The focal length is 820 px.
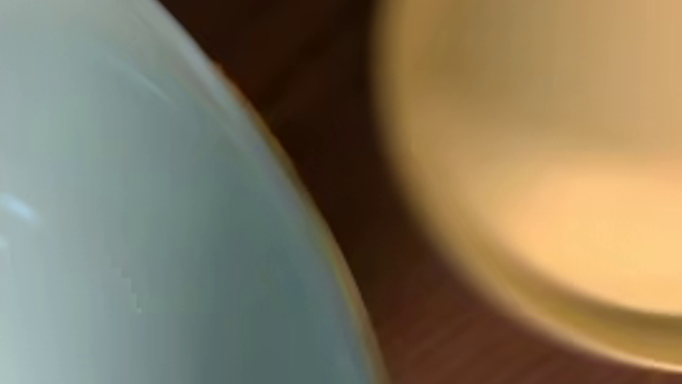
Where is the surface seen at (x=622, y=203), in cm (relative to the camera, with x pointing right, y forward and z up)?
(8.4, 23.9, -0.3)

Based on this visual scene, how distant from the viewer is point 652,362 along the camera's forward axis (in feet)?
0.732

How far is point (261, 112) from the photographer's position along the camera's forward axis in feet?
0.902

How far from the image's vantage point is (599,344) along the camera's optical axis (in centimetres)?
22.8

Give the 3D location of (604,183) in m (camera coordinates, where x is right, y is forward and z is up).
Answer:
(0.079, 0.242, 0.003)

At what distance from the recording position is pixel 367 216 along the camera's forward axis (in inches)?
10.28

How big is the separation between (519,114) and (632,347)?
7.8 cm

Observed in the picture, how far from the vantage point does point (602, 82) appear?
0.807 feet

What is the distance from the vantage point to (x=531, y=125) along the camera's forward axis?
250mm

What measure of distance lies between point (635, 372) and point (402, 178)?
92mm

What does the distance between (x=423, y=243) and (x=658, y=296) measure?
0.237 ft

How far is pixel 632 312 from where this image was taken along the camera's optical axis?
0.765 feet

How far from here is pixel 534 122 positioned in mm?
250

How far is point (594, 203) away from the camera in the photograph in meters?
0.242

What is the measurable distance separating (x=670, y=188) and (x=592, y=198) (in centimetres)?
2.3

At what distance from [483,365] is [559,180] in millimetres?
61

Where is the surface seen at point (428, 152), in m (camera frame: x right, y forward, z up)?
(0.028, 0.256, 0.012)

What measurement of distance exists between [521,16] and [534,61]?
0.048 ft
